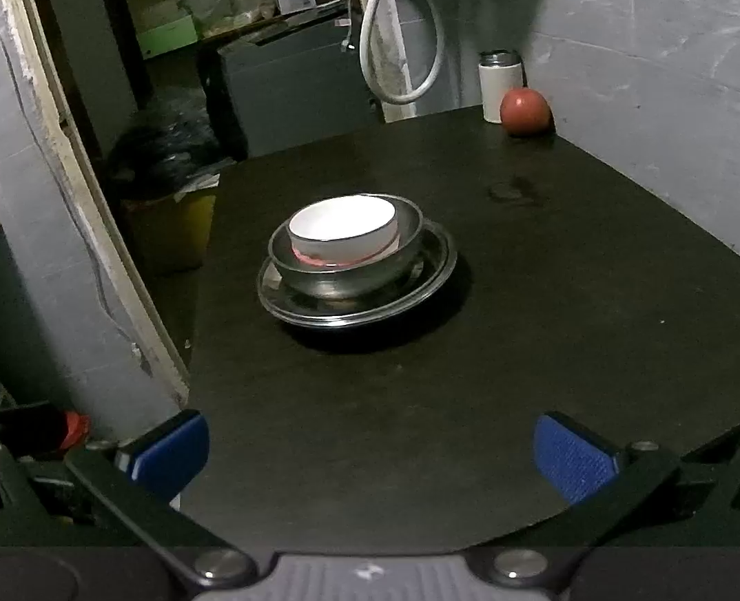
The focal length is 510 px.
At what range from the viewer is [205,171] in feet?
6.24

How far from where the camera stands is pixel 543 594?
4.8 centimetres

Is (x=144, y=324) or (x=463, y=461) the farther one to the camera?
(x=144, y=324)

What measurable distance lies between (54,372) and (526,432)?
4.402ft

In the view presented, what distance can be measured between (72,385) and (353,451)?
1266 millimetres

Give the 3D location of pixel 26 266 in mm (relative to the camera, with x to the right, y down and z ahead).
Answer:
(-841, -76, 1045)

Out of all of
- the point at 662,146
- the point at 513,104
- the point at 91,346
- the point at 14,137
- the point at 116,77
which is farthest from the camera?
the point at 116,77

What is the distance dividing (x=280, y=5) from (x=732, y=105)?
205.9 cm

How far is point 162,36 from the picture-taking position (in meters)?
1.83

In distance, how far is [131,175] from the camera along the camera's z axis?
1.84 meters

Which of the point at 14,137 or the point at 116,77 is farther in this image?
the point at 116,77

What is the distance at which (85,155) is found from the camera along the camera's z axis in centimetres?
100.5

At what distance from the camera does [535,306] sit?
1.271ft

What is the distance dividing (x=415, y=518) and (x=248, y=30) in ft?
7.20

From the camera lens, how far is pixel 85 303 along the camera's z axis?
1.14 meters

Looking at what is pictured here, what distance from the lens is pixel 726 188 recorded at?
1.238 feet

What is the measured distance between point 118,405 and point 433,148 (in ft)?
3.84

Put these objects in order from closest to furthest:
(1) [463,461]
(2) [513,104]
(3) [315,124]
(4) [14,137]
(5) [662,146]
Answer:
(1) [463,461] < (5) [662,146] < (2) [513,104] < (4) [14,137] < (3) [315,124]

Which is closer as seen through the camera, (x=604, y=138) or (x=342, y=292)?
(x=342, y=292)

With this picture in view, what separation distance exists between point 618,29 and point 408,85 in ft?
2.11

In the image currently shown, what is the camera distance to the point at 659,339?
32.7 centimetres

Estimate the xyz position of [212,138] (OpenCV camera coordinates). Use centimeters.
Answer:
(-62.8, -64.1, 189.1)

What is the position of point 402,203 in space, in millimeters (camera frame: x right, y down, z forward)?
(28, -85, 440)
